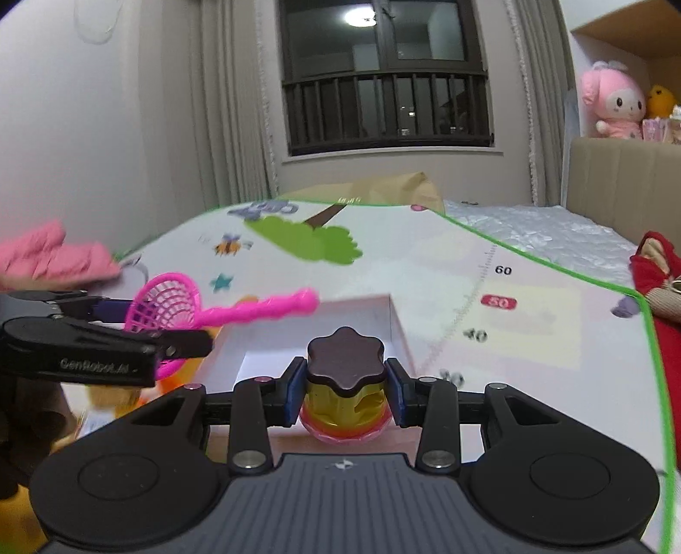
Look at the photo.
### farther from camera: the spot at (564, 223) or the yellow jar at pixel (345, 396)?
The farther one is the spot at (564, 223).

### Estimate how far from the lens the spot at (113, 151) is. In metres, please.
I'd say 1.132 metres.

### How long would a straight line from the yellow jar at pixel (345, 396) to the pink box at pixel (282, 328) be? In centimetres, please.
roughly 27.7 centimetres

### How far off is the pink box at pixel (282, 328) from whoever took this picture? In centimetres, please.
Close to 37.8 centimetres.

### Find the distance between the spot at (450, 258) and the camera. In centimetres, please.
58.9 centimetres.

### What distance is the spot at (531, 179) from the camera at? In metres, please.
I'd estimate 1.857 metres.

